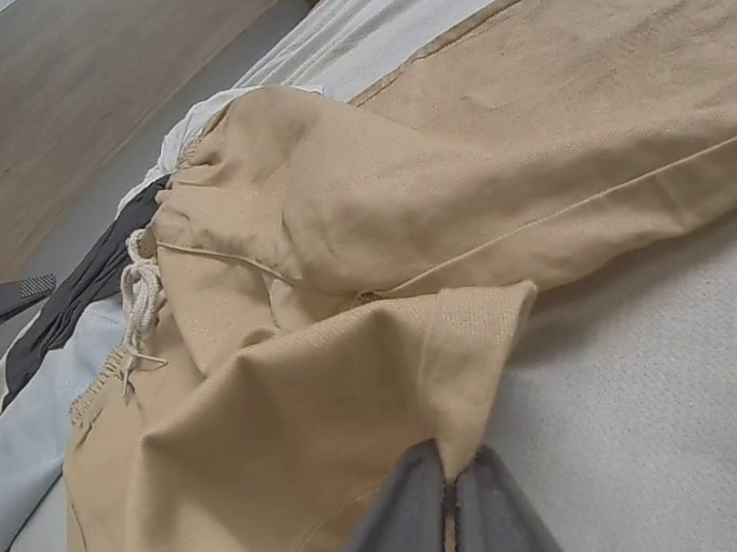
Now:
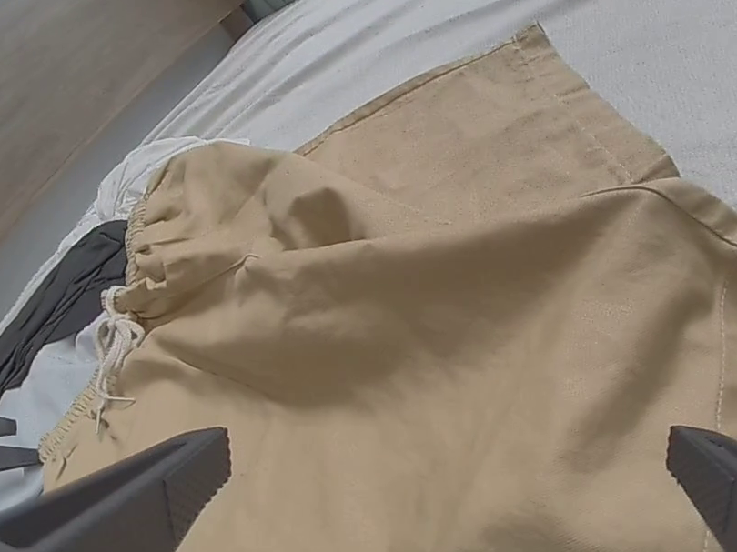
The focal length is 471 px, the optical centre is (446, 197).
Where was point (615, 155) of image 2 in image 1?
out of view
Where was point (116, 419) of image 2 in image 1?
[143, 383]
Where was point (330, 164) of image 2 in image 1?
[411, 93]
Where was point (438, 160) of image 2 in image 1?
[548, 70]
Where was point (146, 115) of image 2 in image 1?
[221, 80]
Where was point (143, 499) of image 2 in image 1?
on the gripper
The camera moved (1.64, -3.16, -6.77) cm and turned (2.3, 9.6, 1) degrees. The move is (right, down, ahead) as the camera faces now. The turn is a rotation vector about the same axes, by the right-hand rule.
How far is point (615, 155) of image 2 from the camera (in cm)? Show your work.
In image 1: out of view, so can't triangulate
Estimated depth: about 21.8 cm
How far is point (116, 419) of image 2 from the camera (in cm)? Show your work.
In image 1: (143, 383)
Lens distortion: too large to triangulate
Estimated depth: about 28.7 cm
